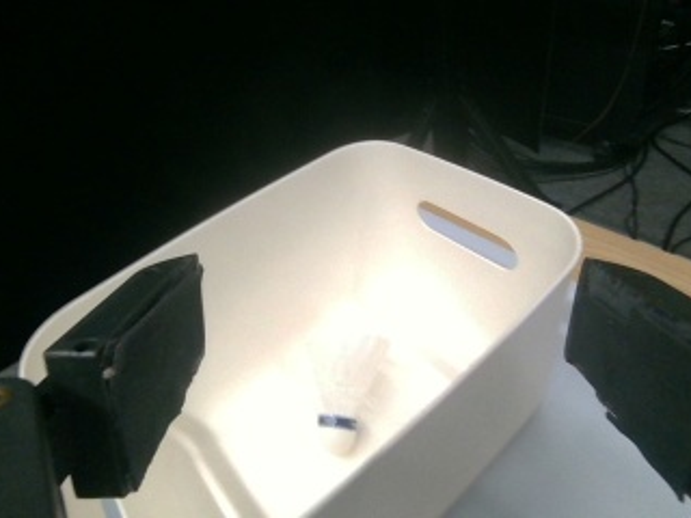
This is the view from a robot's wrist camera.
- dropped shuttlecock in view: yes
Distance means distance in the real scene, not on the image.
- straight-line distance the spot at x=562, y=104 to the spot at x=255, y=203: 134.2 cm
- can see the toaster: no
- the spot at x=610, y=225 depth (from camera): 133.0 cm
